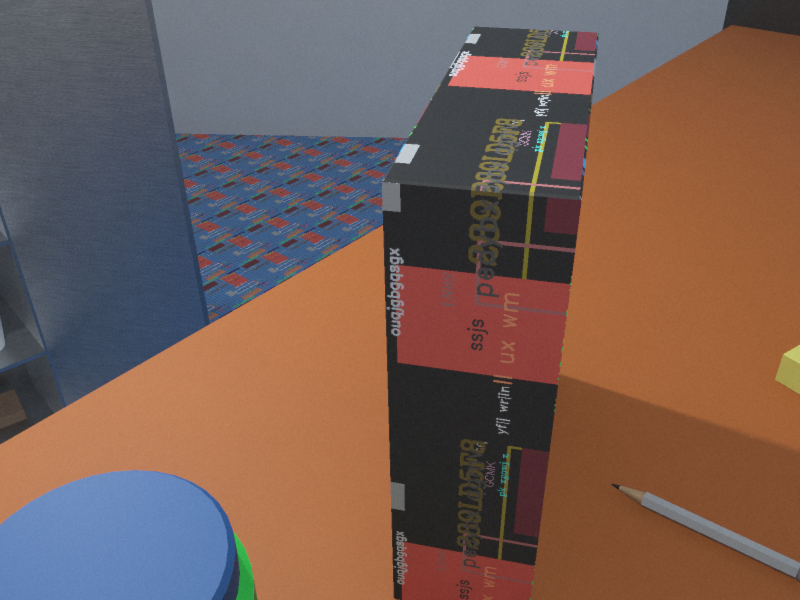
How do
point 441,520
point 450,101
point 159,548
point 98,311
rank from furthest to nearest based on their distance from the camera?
point 98,311 > point 441,520 > point 450,101 > point 159,548

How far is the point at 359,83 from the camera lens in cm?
294.0

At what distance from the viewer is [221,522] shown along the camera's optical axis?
247 mm

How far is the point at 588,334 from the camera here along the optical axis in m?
0.527

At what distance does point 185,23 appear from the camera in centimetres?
287.0

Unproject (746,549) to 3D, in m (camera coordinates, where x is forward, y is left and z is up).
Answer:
(0.373, -0.164, -0.118)

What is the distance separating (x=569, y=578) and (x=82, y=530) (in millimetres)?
224

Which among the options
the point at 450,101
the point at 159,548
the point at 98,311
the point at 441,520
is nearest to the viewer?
the point at 159,548

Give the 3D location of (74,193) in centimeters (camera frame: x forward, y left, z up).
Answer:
(107.0, 44.2, 14.5)

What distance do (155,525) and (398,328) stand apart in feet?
0.331

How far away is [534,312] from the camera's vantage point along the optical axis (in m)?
0.257

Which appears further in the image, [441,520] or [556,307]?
[441,520]

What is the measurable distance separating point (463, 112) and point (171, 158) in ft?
2.574

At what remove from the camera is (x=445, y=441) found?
0.298m

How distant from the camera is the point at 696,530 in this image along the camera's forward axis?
0.385 meters

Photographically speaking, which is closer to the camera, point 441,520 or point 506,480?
point 506,480

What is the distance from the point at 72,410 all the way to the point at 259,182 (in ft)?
7.629

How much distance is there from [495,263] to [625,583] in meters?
0.198

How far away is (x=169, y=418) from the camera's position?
1.520 ft

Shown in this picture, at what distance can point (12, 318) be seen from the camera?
4.373ft

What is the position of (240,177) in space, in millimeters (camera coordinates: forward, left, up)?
(2764, 560, 430)

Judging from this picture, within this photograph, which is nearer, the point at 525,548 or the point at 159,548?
the point at 159,548

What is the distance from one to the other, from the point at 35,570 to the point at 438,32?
9.156 ft
